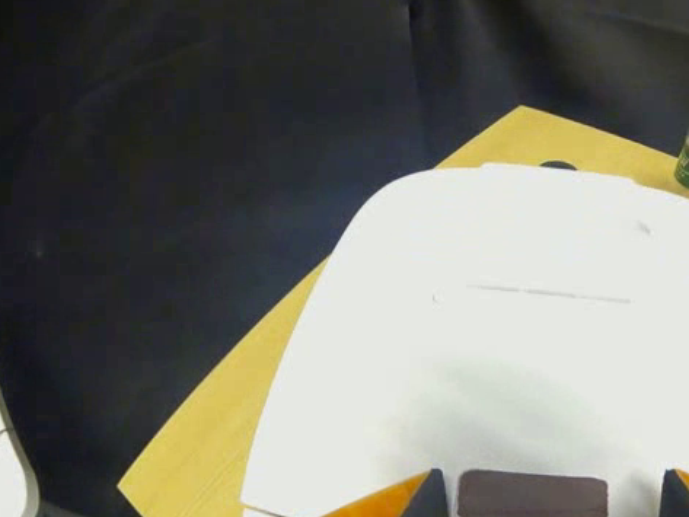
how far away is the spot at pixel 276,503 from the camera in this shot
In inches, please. 6.3 in.
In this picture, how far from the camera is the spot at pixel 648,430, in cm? 13.6 cm.
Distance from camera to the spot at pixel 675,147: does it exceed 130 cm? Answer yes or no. No.
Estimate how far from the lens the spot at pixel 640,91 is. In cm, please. 53.9 cm.
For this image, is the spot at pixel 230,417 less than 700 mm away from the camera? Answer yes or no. Yes.
